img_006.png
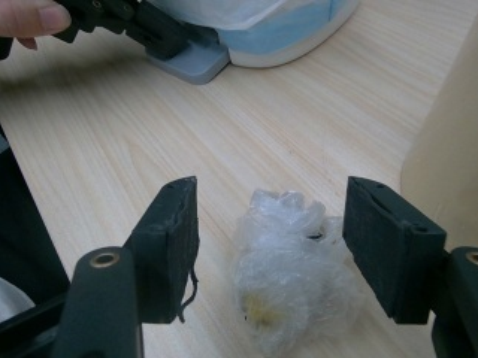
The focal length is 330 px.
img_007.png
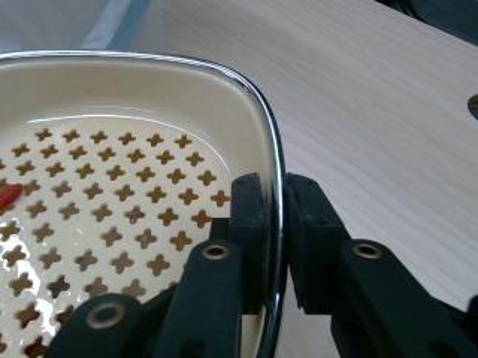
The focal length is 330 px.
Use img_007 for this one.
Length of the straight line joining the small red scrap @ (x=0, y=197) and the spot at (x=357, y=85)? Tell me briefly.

Looks like 31.1 cm.

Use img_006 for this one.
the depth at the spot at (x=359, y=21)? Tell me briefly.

28.9 cm from the camera.

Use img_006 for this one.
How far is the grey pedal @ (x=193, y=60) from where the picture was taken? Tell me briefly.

It's about 25.3 cm away.

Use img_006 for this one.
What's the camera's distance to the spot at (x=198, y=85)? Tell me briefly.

The spot at (x=198, y=85) sits about 25.2 cm away.

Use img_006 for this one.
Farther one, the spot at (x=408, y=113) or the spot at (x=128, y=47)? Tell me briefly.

It's the spot at (x=128, y=47).

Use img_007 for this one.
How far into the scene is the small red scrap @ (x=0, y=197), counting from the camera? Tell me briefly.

I'd say 10.6 cm.

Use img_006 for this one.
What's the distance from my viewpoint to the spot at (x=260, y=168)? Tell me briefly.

Maybe 20.4 cm.

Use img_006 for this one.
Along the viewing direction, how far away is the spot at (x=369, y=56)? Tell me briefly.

It's 26.0 cm away.

